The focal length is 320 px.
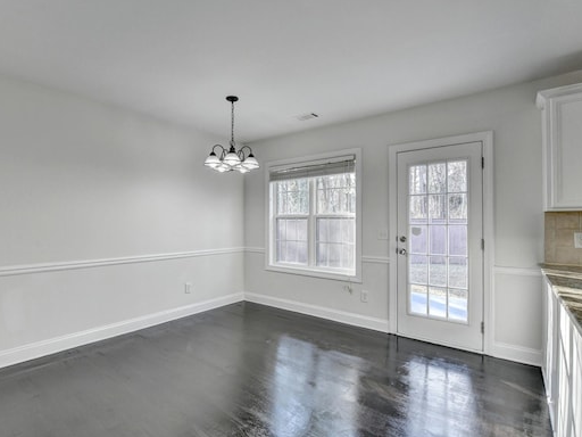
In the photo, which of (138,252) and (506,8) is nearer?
(506,8)

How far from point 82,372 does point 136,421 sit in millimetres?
1033

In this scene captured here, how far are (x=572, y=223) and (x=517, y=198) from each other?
45 centimetres

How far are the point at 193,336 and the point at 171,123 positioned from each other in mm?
2687

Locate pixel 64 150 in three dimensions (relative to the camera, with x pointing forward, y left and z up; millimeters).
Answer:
(3245, 2304, 687)

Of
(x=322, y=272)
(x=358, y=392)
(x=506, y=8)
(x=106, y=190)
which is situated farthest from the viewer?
(x=322, y=272)

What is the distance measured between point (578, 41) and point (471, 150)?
3.71 ft

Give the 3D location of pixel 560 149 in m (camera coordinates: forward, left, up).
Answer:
(2.57, -2.12, 0.54)

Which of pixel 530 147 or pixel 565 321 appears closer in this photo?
pixel 565 321

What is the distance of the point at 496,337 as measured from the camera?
3153 millimetres

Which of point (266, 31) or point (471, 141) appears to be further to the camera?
point (471, 141)

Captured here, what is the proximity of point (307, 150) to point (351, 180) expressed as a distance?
0.81 meters

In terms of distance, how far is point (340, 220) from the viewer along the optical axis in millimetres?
4354

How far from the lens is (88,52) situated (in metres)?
2.47

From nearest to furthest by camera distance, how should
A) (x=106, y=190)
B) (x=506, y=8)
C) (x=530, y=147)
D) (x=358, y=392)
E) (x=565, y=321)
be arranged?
1. (x=565, y=321)
2. (x=506, y=8)
3. (x=358, y=392)
4. (x=530, y=147)
5. (x=106, y=190)

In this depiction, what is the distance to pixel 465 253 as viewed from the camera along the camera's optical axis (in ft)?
10.9

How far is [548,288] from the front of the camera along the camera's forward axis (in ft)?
8.07

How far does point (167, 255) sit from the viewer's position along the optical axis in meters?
4.18

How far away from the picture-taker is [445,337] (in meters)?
3.43

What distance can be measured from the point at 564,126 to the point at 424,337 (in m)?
2.35

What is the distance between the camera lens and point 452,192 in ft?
11.1

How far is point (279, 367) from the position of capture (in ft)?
9.54

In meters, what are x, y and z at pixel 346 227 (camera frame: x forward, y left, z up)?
(4.30, -0.73, -0.11)
